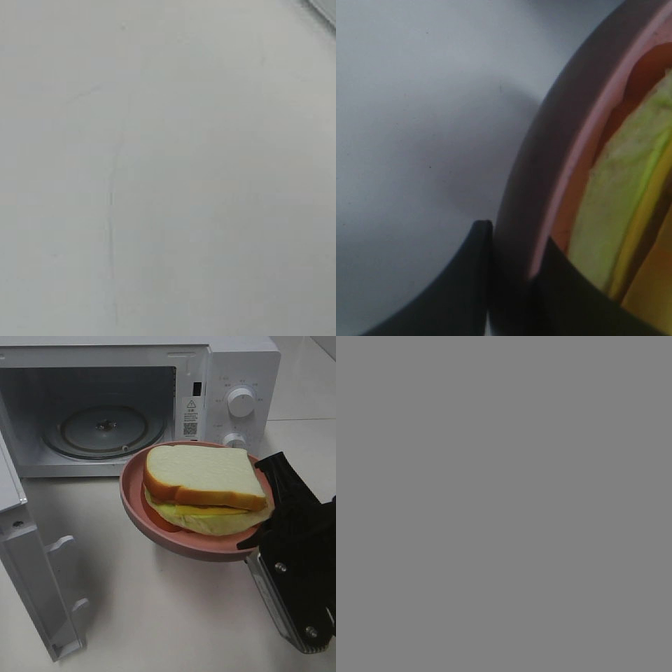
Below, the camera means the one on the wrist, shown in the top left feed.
What's the camera's distance to the spot at pixel 111,168?
A: 17.1 in B: 9.3 in
A: 17.1 in
What's the depth of the white table at 25,77 in this frame?
A: 30.0 in B: 18.8 in
B: 18.8 in
If you measured from the camera, would the spot at pixel 134,76 or the spot at pixel 213,328 be closer?
A: the spot at pixel 213,328 B: the spot at pixel 134,76
A: the spot at pixel 213,328
